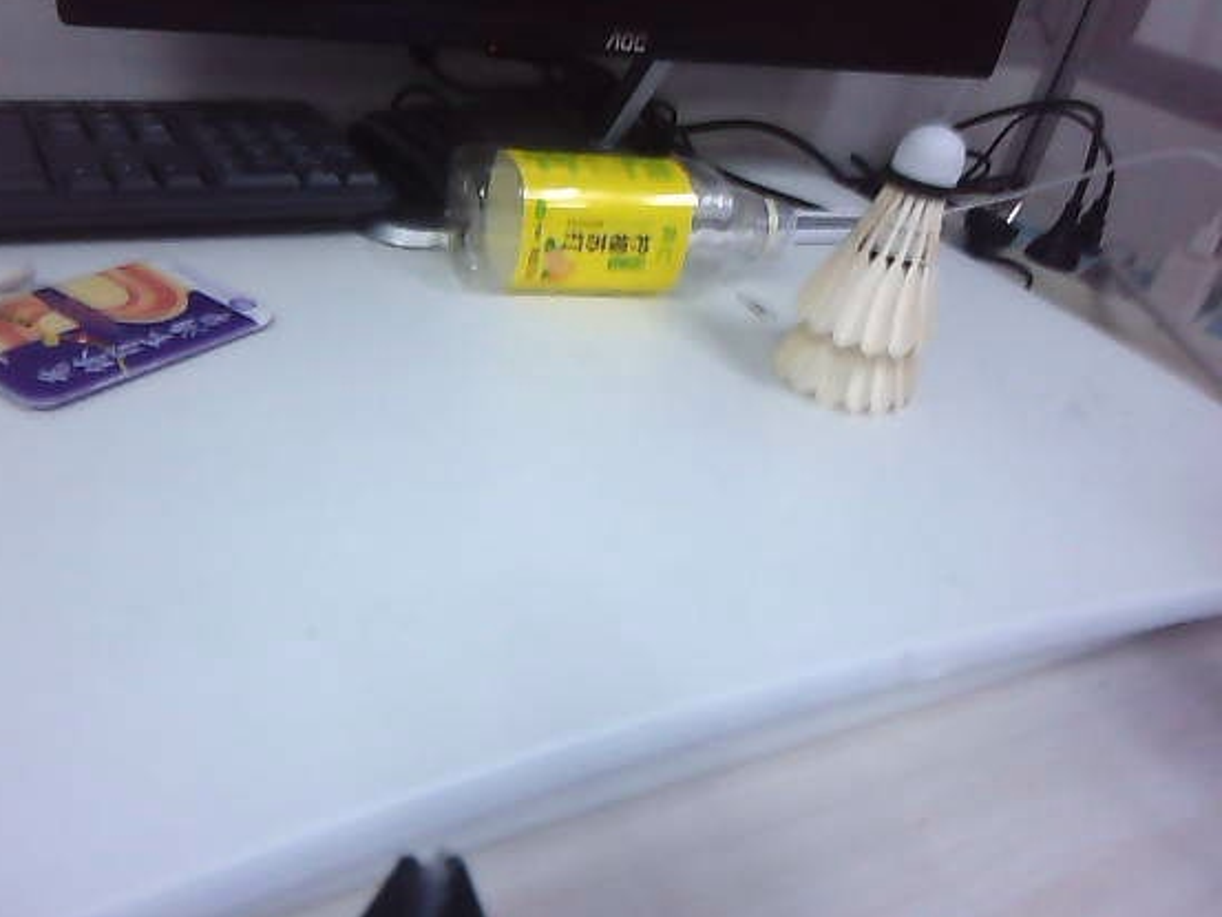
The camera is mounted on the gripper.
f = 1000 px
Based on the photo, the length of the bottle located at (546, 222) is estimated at 6.9in.
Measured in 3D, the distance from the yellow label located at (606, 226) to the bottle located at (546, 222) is 1.1in.
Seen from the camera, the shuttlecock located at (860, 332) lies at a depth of 16.1in.
